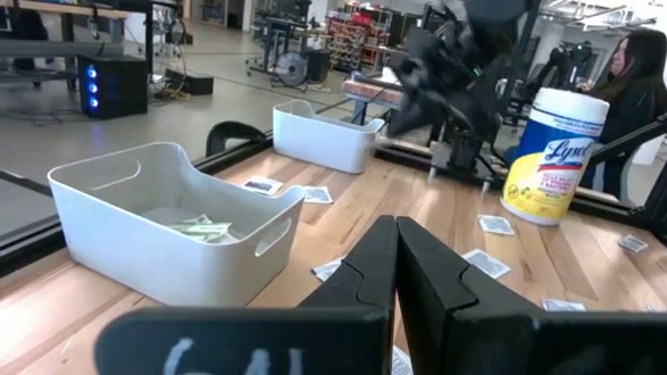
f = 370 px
Along the approach vector, what's the offset from the TCP to the white bin at (127, 185)?
Options: 1.072 meters | 0.530 meters | 0.262 meters | 2.166 meters
Answer: 0.262 meters
Which way should the end effector shift to line up with the white bin at (127, 185), left or right?
Options: left | right
Answer: left
